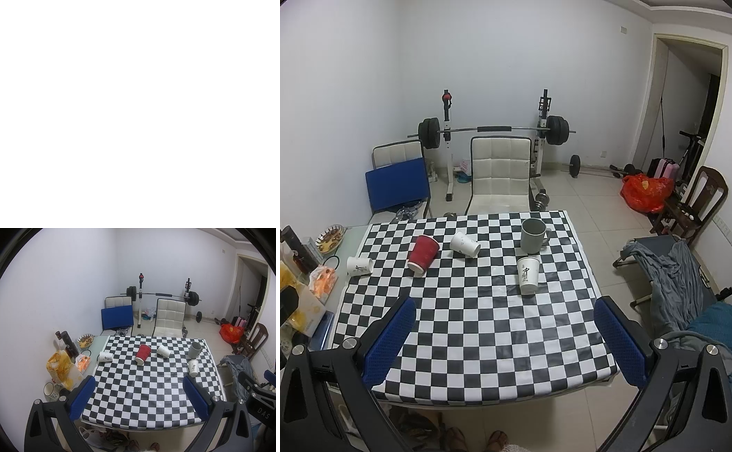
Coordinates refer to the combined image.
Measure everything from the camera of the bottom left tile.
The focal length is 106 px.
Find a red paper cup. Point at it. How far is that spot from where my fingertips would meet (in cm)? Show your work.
Where the fingertips would meet: at (138, 372), depth ≈ 13.1 cm
Red paper cup: at (143, 355), depth ≈ 67.5 cm
Ahead = object depth − fingertip depth = 67.5 − 13.1 = 54.4 cm
Right of the fingertips ≈ 2.6 cm
Down from the fingertips ≈ 3.3 cm
Distance = √(ahead² + right² + down²) = √(54.4² + 2.6² + 3.3²) = 54.6 cm
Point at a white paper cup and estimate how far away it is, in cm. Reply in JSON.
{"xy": [163, 350], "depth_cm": 71.3}
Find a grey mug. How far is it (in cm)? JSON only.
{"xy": [194, 349], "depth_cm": 66.5}
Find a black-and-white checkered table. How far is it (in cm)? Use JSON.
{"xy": [146, 391], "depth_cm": 55.8}
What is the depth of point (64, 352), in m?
0.42
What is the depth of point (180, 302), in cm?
125.2
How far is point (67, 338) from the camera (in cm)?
56.7
